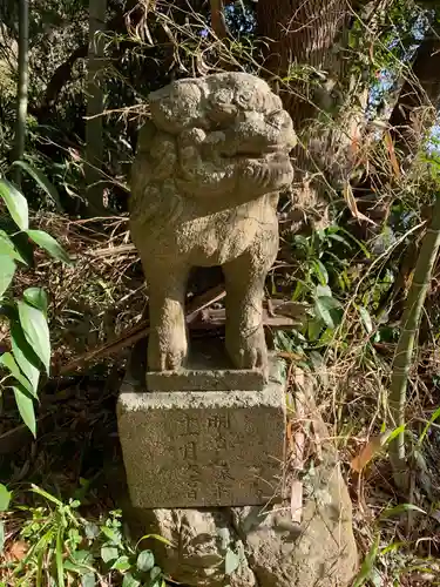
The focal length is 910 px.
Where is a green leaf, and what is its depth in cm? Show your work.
Location: (35, 331)
Edge pixels: (25, 302), (48, 372)
Apparent span = sqrt((48 - 25)^2 + (372 - 302)^2) = 74 px
Actual span: about 13.1 cm
Depth = focal length * actual span / apparent span = 910 * 13.1 / 74 = 161.1 cm
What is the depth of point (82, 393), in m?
2.227
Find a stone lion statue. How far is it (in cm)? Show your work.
Location: (210, 204)
Edge pixels: (180, 366), (222, 73)
Apparent span = sqrt((222 - 180)^2 + (366 - 73)^2) = 296 px
Actual span: about 50.0 cm
Depth = focal length * actual span / apparent span = 910 * 50.0 / 296 = 153.7 cm
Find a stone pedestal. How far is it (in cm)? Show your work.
Location: (203, 444)
Edge pixels: (122, 450), (284, 438)
Apparent span = sqrt((284 - 122)^2 + (450 - 438)^2) = 162 px
Actual span: about 31.1 cm
Depth = focal length * actual span / apparent span = 910 * 31.1 / 162 = 174.7 cm
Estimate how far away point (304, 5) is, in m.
2.178
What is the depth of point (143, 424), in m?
1.724
